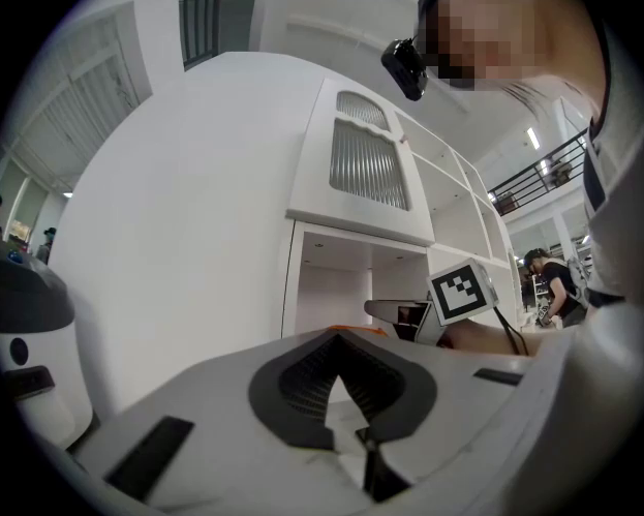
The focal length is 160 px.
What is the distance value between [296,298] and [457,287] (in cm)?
19.7

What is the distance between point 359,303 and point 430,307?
295 mm

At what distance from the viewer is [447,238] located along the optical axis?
0.559m

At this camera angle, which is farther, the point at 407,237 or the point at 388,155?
the point at 388,155

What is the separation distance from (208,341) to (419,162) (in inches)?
31.78

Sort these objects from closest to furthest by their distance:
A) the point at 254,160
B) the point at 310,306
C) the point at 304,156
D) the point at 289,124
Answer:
1. the point at 304,156
2. the point at 310,306
3. the point at 254,160
4. the point at 289,124

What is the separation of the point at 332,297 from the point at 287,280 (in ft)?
0.884

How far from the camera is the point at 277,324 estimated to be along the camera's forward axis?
0.181 meters

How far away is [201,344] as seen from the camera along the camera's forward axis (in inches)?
12.49

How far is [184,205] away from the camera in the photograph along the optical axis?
0.389 meters

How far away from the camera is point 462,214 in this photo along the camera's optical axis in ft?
1.609

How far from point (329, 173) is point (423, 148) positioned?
0.735 m

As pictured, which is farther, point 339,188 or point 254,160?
point 254,160

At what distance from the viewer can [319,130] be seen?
0.262m

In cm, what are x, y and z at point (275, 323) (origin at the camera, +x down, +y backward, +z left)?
(8.1, -18.1, 5.8)

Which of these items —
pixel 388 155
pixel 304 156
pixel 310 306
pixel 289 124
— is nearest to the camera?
pixel 304 156

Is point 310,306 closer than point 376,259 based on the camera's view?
No

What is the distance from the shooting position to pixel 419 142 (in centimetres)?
57.2

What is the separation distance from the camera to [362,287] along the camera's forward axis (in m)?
0.466

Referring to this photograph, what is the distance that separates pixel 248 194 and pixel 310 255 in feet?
1.026

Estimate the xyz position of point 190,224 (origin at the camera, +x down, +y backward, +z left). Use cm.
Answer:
(-9.7, -38.2, 39.1)

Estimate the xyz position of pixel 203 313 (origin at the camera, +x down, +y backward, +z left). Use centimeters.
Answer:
(14.6, -33.8, 30.8)

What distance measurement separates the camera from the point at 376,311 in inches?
9.81
